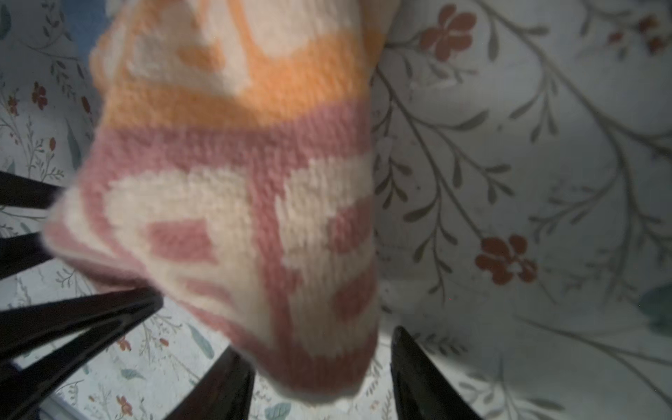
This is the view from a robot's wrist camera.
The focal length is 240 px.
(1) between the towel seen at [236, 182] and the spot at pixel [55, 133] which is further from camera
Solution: spot at pixel [55, 133]
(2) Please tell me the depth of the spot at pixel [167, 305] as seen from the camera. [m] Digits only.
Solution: 0.152
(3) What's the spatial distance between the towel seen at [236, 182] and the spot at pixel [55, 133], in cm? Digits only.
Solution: 20.3
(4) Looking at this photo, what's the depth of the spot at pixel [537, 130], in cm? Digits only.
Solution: 7.5
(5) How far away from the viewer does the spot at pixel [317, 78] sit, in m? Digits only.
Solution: 0.049
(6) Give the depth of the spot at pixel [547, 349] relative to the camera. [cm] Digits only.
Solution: 8.5
